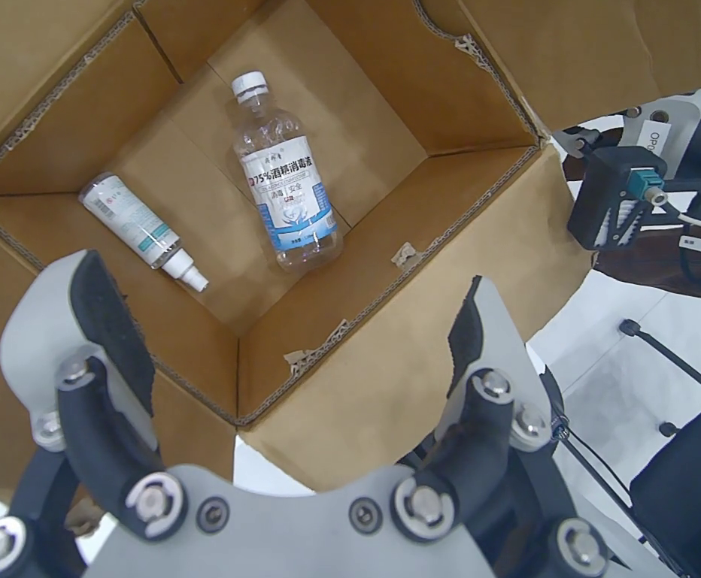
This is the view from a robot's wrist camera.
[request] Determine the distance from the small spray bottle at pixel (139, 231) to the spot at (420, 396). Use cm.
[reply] ~27.1cm
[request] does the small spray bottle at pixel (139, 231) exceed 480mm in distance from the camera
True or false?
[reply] false
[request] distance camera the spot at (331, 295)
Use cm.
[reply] ~30.6cm
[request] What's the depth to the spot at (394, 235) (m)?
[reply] ~0.309m
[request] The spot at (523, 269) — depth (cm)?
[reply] ~27.3cm
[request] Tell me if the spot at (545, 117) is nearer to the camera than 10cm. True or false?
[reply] false
